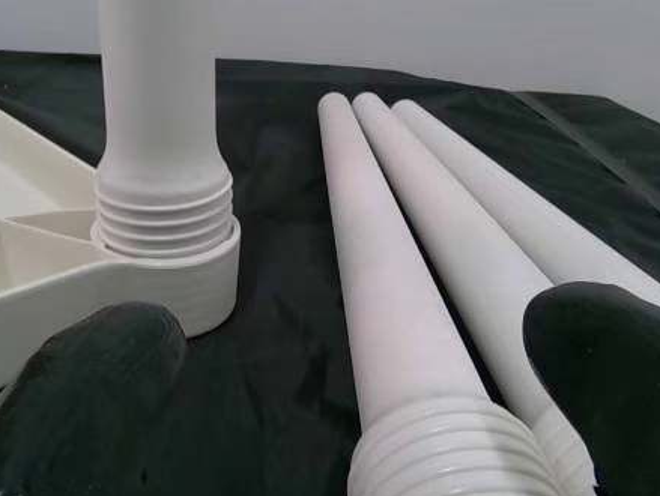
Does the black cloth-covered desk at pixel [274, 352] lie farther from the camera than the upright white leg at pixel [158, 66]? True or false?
True.
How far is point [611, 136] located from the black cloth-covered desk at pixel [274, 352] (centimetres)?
37.2
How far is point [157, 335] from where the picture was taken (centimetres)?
8.8
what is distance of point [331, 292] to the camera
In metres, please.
0.234
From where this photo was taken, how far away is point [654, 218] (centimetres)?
34.0
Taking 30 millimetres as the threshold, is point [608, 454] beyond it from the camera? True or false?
True.
